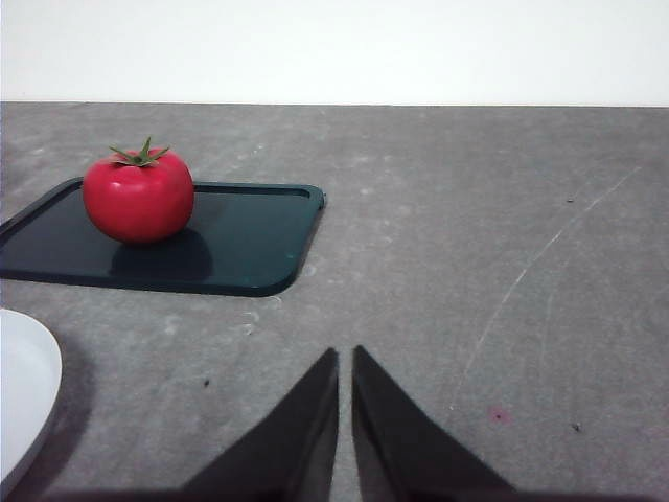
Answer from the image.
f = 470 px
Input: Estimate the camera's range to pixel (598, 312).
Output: 12.1 inches
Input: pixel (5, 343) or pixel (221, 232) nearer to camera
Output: pixel (5, 343)
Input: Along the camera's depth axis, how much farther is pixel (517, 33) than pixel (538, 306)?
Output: 12.0 inches
